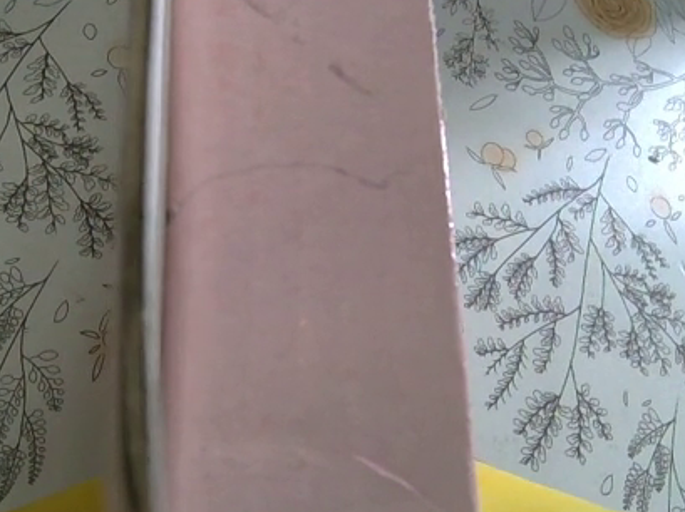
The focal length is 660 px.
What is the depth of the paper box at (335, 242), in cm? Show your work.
True size ≈ 2.5 cm
Opposite edges: (166, 244), (449, 241)
Apparent size = √((449 − 166)² + (244 − 241)²) = 283 px
Depth = focal length × true size / apparent size = 660 × 2.5 / 283 = 5.8 cm
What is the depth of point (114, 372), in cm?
17.8
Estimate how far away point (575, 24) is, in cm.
26.8
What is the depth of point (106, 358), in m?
0.18
